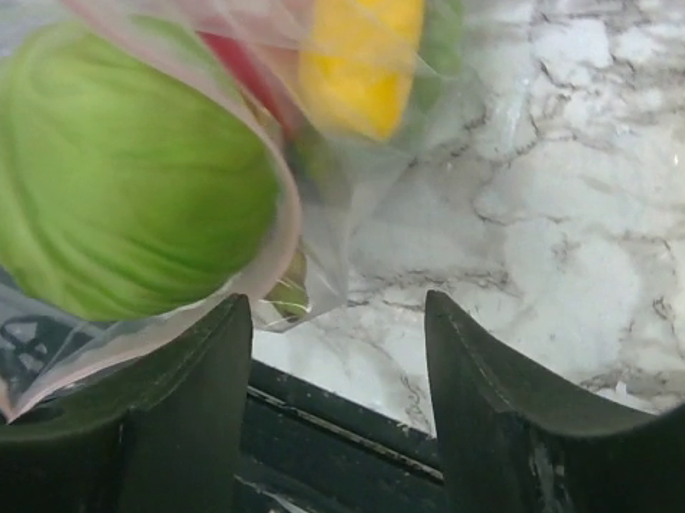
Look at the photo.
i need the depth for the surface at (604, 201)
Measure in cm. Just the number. 31.8
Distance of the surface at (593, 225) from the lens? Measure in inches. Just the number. 12.7
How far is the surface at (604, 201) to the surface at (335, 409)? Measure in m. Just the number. 0.228
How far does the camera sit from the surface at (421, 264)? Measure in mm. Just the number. 371
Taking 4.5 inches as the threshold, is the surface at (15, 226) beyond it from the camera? yes
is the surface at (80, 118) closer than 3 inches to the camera no
